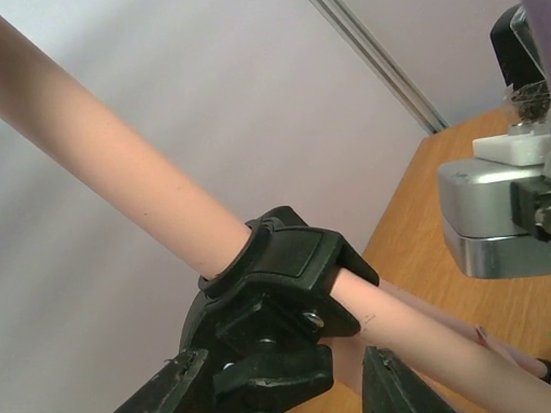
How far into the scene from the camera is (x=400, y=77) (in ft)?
2.606

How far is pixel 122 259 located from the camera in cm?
52.3

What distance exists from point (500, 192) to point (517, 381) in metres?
0.050

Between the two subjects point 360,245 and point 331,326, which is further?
point 360,245

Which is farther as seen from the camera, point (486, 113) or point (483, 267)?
point (486, 113)

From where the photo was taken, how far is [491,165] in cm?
9.0

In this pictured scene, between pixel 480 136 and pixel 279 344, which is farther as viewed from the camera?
pixel 480 136

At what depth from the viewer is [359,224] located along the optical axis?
0.711 metres

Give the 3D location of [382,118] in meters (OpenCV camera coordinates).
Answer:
(0.198, -0.163, 0.783)

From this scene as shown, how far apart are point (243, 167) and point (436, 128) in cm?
42.4

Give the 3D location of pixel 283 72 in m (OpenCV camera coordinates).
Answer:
(0.013, -0.217, 0.694)

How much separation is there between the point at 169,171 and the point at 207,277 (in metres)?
0.030

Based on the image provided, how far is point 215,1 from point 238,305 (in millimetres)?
654

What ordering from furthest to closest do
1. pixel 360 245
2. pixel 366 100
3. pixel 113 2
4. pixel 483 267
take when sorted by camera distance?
pixel 366 100, pixel 360 245, pixel 113 2, pixel 483 267

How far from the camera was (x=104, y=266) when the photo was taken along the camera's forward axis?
51.2 cm

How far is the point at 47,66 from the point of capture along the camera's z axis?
0.099 meters

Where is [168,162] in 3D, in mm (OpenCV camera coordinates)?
(-27, -11, 110)

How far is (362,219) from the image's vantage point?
2.354ft

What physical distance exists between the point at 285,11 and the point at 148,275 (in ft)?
1.604

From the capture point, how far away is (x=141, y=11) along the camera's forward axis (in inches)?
23.65

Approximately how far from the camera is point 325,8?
75.4cm

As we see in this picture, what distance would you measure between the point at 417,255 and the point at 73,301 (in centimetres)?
44.5

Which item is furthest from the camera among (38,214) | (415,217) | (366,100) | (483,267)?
(366,100)
